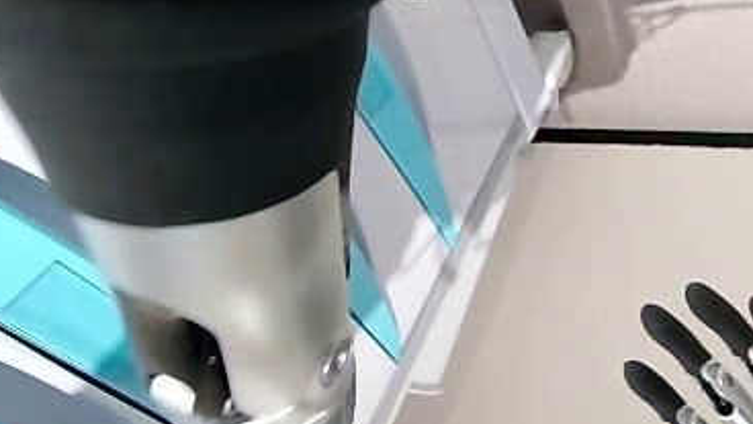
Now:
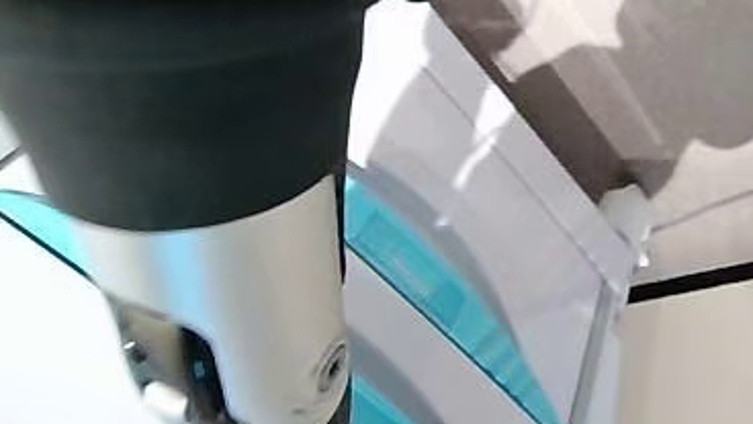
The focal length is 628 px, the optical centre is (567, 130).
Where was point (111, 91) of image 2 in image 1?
on the gripper
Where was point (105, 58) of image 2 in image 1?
on the gripper
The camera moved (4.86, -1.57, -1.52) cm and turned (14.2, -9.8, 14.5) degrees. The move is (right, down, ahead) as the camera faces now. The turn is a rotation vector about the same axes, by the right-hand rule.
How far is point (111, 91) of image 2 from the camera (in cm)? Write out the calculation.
Match in image 1: it moves with the camera, so can't triangulate
Depth ≈ 5.3 cm
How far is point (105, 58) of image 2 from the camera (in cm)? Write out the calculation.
Match in image 1: it moves with the camera, so can't triangulate
Depth ≈ 5.0 cm
